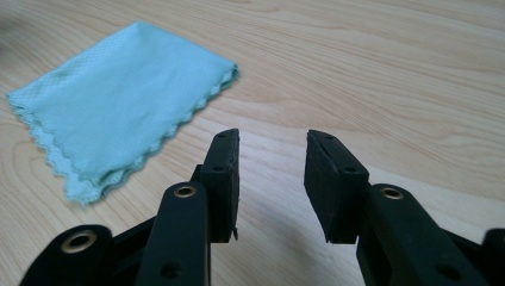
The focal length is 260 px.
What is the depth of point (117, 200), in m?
0.141
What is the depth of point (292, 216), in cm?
12.9
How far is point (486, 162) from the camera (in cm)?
13.8
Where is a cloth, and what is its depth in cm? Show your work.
Position in the image: (119, 101)
Edges: (46, 151), (209, 52)
Size in the image = sqrt((209 - 46)**2 + (151 - 52)**2) = 191 px
Physical size ~ 13.2 cm
Depth = focal length * physical size / size in the image = 260 * 13.2 / 191 = 18.0 cm
